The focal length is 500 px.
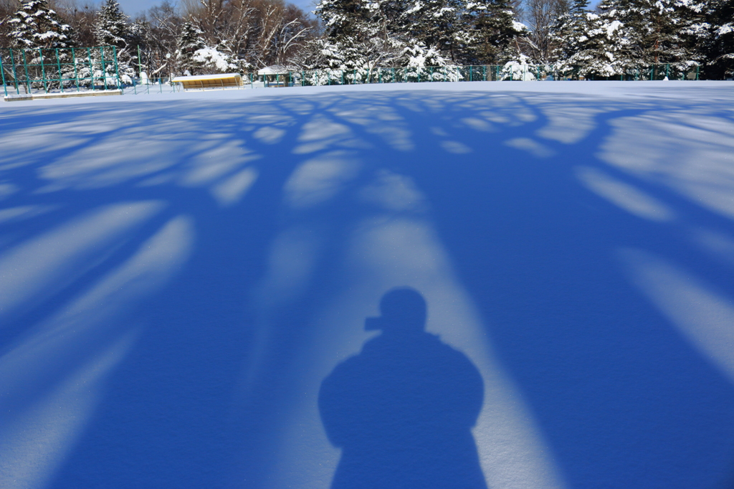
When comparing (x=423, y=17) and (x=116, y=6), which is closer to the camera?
(x=423, y=17)

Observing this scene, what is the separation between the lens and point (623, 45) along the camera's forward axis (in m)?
35.9

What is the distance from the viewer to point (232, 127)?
31.4ft

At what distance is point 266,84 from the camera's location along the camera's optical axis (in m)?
40.8

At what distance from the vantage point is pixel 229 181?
5340 millimetres

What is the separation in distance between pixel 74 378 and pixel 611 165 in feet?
17.6

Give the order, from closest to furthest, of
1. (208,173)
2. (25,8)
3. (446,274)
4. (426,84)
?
(446,274)
(208,173)
(426,84)
(25,8)

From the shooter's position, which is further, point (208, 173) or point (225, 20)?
point (225, 20)

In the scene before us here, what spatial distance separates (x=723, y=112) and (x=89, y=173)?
460 inches

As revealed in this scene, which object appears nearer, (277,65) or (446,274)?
(446,274)

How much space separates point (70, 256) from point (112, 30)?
60751 mm

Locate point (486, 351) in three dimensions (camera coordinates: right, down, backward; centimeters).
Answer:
(54, 48, -225)

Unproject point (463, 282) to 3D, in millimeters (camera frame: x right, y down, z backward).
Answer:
(561, 219, -2910)

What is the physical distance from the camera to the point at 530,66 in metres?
37.8

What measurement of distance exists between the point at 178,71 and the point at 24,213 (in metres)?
63.2

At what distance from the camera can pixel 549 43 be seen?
51375 millimetres

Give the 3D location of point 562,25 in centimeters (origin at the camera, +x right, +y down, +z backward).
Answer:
(1866, -2092, -4775)

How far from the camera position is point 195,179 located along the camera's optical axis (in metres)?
5.38

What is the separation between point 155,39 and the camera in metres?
63.2

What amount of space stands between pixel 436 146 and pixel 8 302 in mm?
5384

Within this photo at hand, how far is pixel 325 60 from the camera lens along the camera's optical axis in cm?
4047

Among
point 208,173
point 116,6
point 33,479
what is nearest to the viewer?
point 33,479

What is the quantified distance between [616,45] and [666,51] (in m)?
3.46
